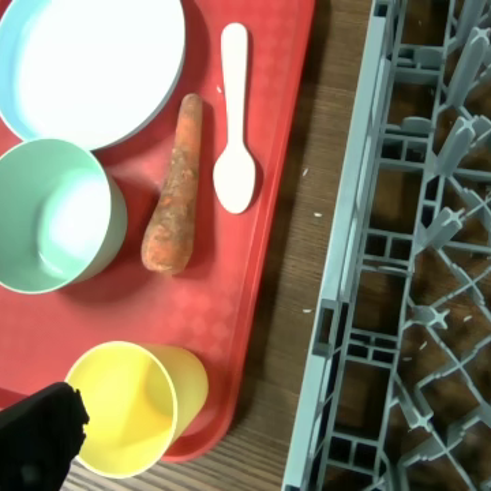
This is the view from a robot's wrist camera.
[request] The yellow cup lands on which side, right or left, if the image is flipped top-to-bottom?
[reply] left
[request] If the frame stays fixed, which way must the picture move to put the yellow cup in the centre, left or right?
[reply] right
